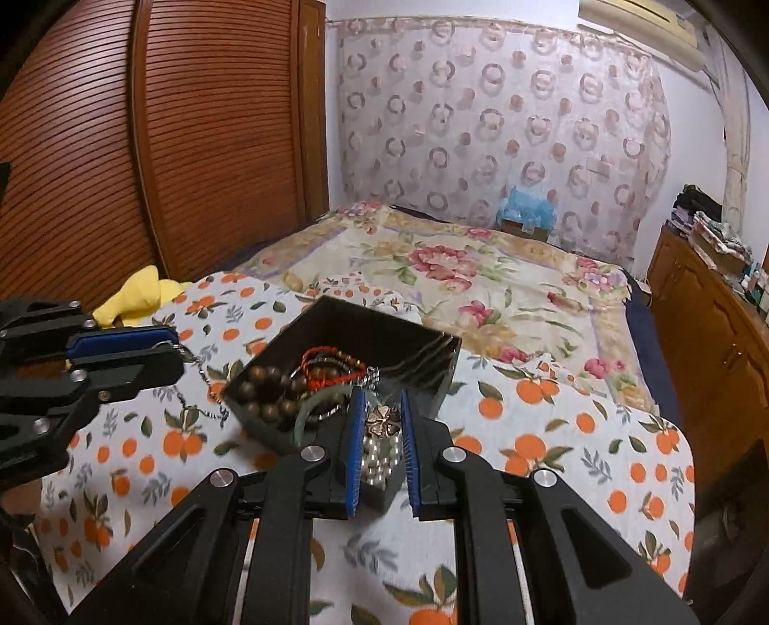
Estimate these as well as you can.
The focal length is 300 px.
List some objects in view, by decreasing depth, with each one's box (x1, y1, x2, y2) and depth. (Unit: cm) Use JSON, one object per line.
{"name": "blue plastic bag", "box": [496, 188, 556, 232], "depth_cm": 162.7}
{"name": "yellow cloth", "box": [93, 265, 191, 328], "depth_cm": 50.6}
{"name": "black open box", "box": [223, 296, 461, 510], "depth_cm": 24.8}
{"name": "red bead bracelet", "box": [299, 346, 367, 391], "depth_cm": 21.9}
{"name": "green bangle", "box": [293, 385, 353, 447], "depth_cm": 21.1}

